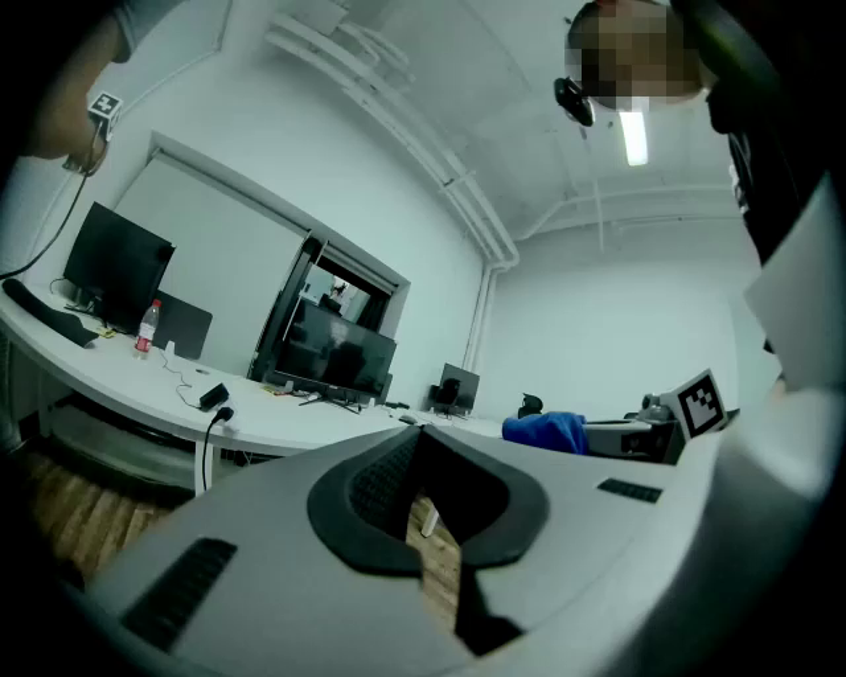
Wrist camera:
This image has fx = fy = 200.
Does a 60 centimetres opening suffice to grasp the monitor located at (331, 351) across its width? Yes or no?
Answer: Yes.
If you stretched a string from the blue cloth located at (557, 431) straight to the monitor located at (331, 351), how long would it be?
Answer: About 97.9 centimetres.
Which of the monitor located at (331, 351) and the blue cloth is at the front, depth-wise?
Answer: The blue cloth, by the look of it.
